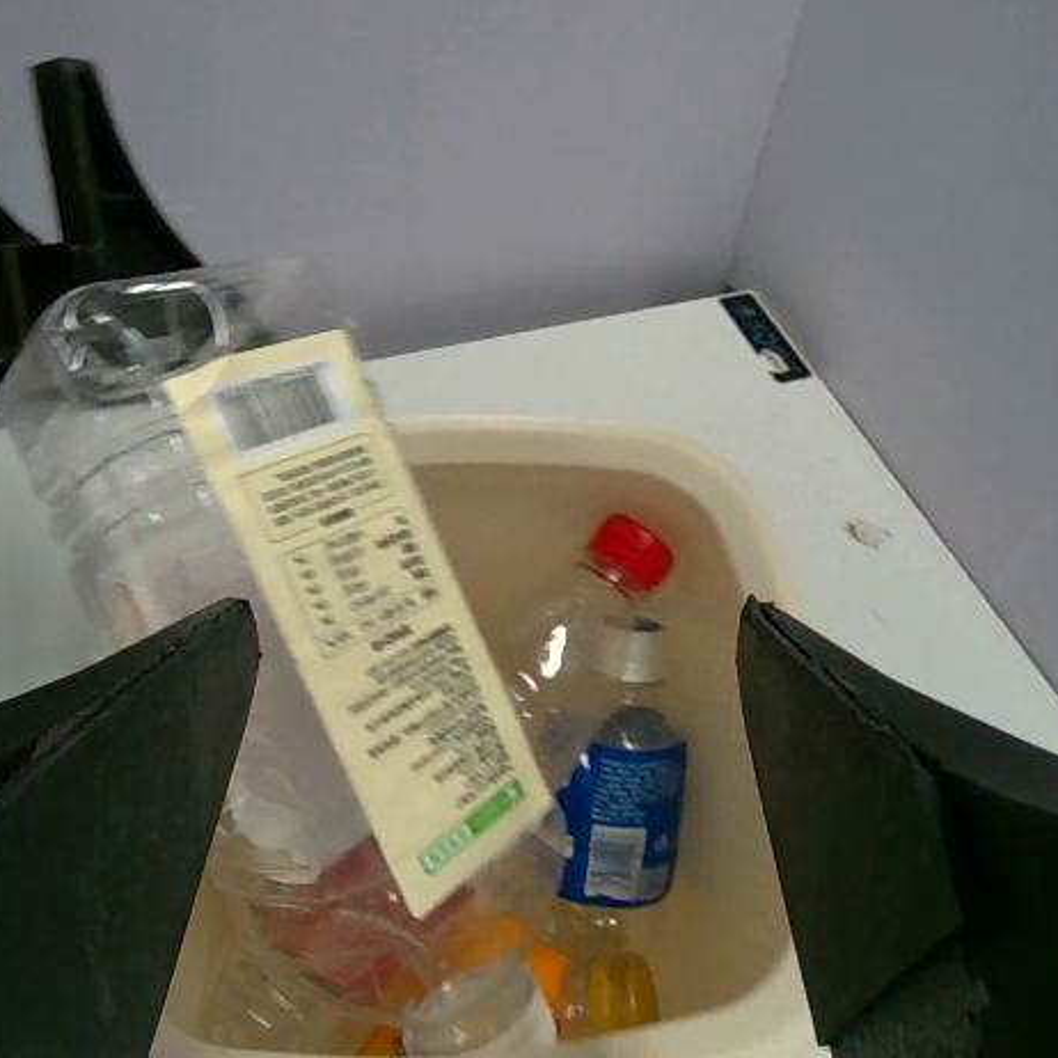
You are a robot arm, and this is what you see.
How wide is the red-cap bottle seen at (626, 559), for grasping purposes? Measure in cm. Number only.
2.1
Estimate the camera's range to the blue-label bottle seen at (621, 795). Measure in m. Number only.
0.357
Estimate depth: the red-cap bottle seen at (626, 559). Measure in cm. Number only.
32.6
